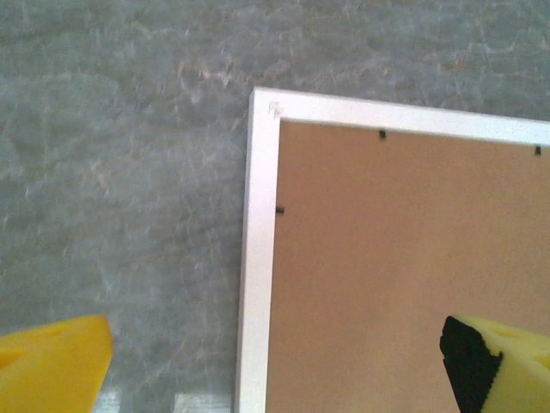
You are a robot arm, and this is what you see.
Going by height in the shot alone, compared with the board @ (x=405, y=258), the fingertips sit lower.
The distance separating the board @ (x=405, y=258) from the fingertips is 19.2 centimetres.
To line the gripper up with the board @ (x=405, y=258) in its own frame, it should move 9.9 centimetres right and 7.5 centimetres down.
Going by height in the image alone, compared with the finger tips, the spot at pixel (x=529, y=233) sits higher.
